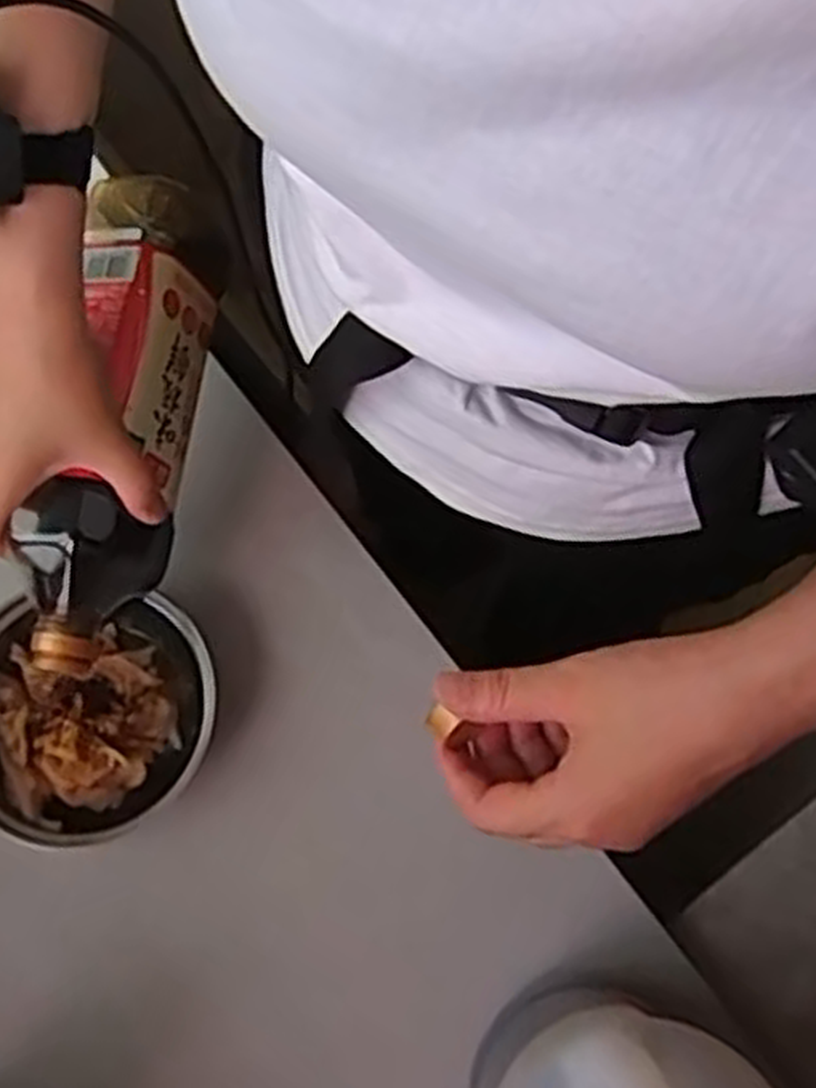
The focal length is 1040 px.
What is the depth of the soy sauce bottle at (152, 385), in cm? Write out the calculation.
Edge pixels: (172, 182), (59, 675)
Actual size ~ 26.6 cm
Apparent size = sqrt((172 - 59)**2 + (675 - 182)**2) = 506 px
Depth = focal length * actual size / apparent size = 1040 * 26.6 / 506 = 54.7 cm
